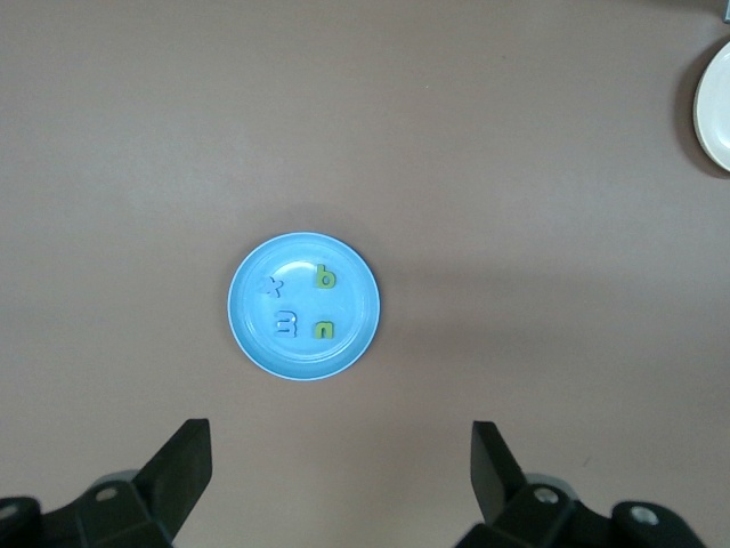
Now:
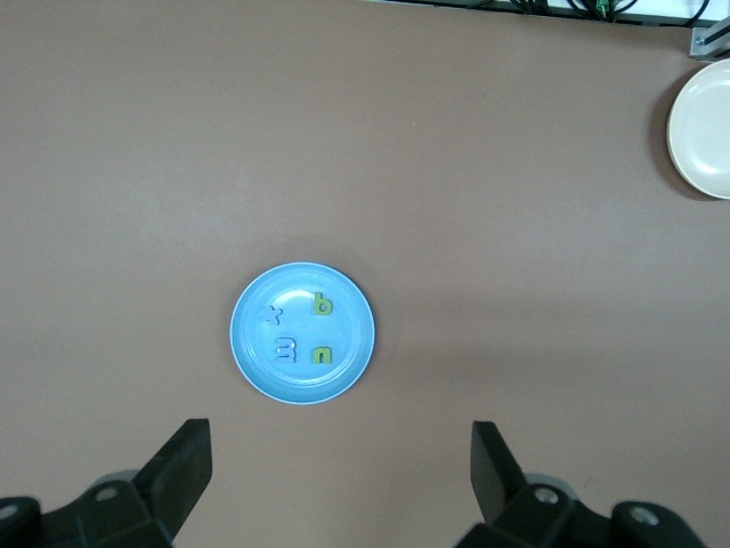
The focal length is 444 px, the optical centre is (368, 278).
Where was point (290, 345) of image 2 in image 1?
[290, 319]
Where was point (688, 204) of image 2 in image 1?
[708, 182]
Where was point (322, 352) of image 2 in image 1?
[324, 326]
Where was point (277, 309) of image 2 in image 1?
[278, 282]
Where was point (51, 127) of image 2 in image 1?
[29, 75]
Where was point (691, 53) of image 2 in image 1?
[726, 17]
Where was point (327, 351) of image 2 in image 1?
[330, 325]
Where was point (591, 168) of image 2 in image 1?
[611, 140]
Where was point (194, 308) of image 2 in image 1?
[189, 278]
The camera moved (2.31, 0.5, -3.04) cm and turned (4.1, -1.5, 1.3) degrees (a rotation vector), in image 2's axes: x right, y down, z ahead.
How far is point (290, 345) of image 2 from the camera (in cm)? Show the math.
In image 1: (290, 319)
Lens distortion: small
With the camera's turn undone = (290, 319) rotated by (-4.1, 1.5, -1.3) degrees = (303, 353)
Shift in x = 303 - 290 = 13 px
Pixels from centre = 303 - 368 = -65 px
Depth = (focal length * move right - pixels from centre * move ahead) / shift = (444 * 2.31 - (-65) * (-3.04)) / 13 = (1025.64 - 197.6) / 13 = 828.04 / 13 = 63.7 cm
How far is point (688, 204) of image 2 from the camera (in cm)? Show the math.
In image 1: (708, 182)
Lens distortion: small
With the camera's turn undone = (708, 182) rotated by (-4.1, 1.5, -1.3) degrees = (720, 205)
Shift in x = 720 - 688 = 32 px
Pixels from centre = 720 - 368 = 352 px
Depth = (focal length * move right - pixels from centre * move ahead) / shift = (444 * 2.31 - 352 * (-3.04)) / 32 = (1025.64 - (-1070.08)) / 32 = 2095.72 / 32 = 65.5 cm
